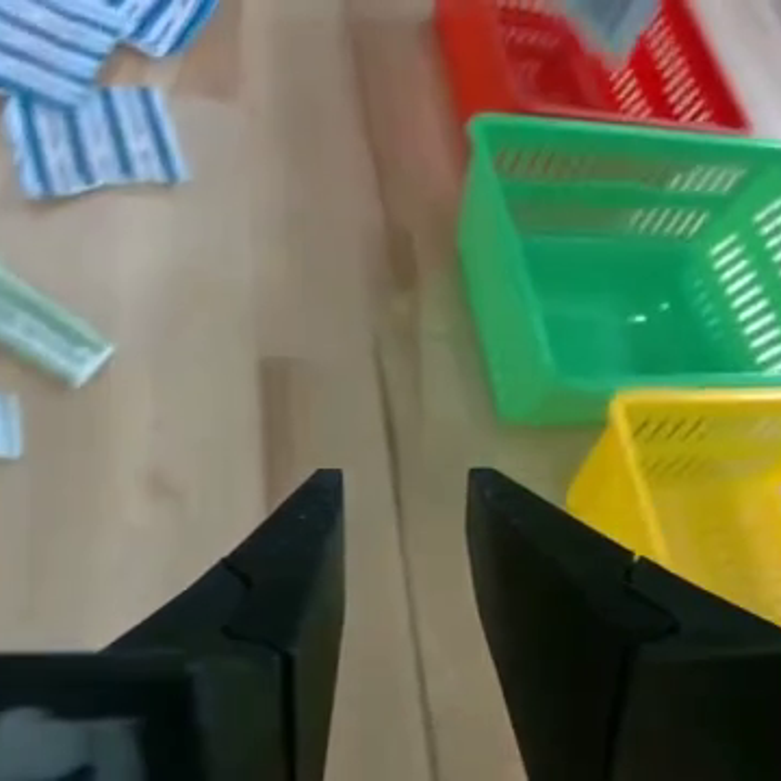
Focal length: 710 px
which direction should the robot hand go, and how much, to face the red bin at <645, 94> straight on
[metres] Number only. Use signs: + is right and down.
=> [0.133, -0.068]
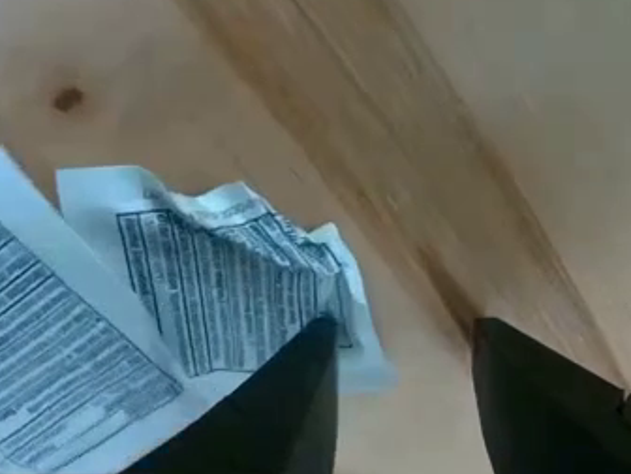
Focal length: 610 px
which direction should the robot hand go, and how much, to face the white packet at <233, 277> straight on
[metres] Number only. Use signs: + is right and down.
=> [-0.032, -0.014]
